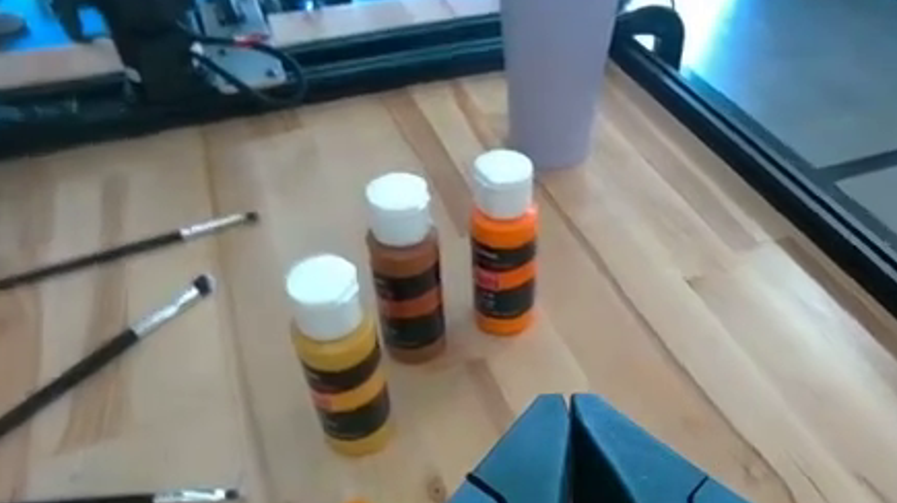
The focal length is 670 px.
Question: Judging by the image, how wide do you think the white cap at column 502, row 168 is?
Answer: 2.7 centimetres.

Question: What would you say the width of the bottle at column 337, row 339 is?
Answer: 3.1 centimetres.

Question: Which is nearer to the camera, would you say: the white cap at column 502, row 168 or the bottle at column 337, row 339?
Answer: The bottle.

